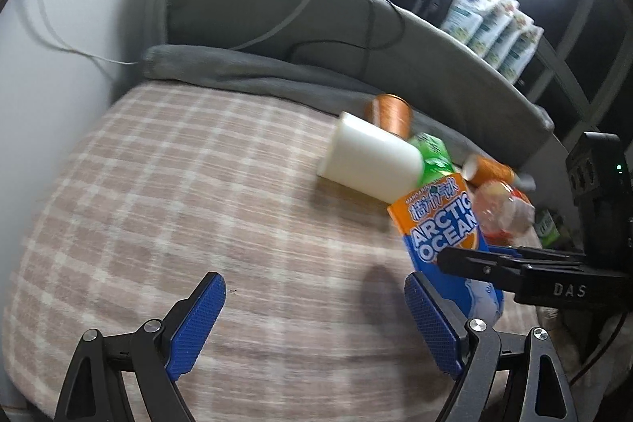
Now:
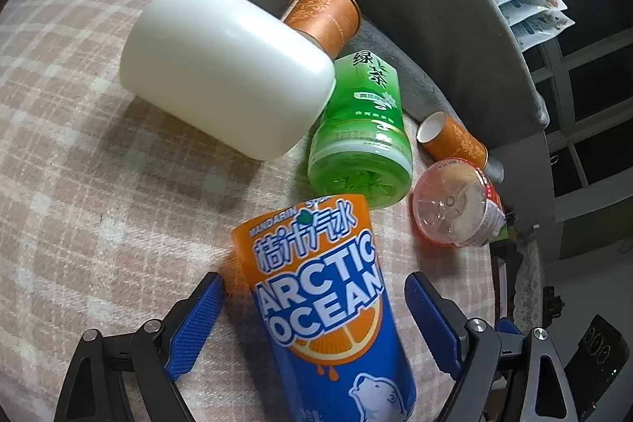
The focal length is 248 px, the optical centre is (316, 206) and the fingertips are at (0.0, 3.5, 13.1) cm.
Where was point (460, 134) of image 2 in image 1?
[490, 165]
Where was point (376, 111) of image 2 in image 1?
[440, 167]
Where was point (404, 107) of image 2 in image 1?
[451, 160]
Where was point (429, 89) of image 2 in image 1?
[461, 141]
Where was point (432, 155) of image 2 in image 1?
[475, 185]
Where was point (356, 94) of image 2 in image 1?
[427, 161]
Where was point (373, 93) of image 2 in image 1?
[435, 158]
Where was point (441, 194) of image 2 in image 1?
[487, 206]
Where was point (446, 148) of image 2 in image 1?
[483, 177]
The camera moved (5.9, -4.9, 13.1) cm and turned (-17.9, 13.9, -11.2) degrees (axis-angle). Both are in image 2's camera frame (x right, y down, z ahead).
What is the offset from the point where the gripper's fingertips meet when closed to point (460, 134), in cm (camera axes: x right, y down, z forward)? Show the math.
Same point in image 1: (490, 165)
Lens distortion: too large to triangulate
Depth ~ 25.3 cm
Right of the camera ~ 17.4 cm
Down from the camera ~ -8.7 cm
Offset = (right, down, depth) - fingertips = (17.4, -8.7, 25.3) - (0.0, 3.5, 13.1) = (17.4, -12.2, 12.2) cm
Between the fingers? no
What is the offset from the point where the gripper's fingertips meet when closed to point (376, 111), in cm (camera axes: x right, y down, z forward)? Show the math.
Same point in image 1: (440, 167)
Lens distortion: too large to triangulate
Depth ~ 13.6 cm
Right of the camera ~ 3.6 cm
Down from the camera ~ -5.6 cm
Offset = (right, down, depth) - fingertips = (3.6, -5.6, 13.6) - (0.0, 3.5, 13.1) = (3.6, -9.1, 0.5) cm
Between the fingers? no
